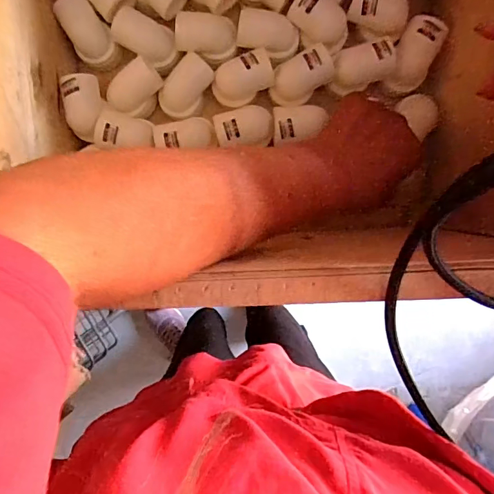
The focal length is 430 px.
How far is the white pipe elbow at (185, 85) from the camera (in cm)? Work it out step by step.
Edge pixels: (199, 55), (170, 116)
Real size ≈ 6.4 cm
Apparent size = sqrt((199 - 170)^2 + (116 - 55)^2) = 68 px
Depth = focal length * real size / apparent size = 430 * 6.4 / 68 = 40.5 cm
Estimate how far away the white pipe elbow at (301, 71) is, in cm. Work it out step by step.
Edge pixels: (270, 97), (333, 59)
Real size ≈ 6.6 cm
Apparent size = sqrt((333 - 270)^2 + (97 - 59)^2) = 74 px
Depth = focal length * real size / apparent size = 430 * 6.6 / 74 = 38.4 cm
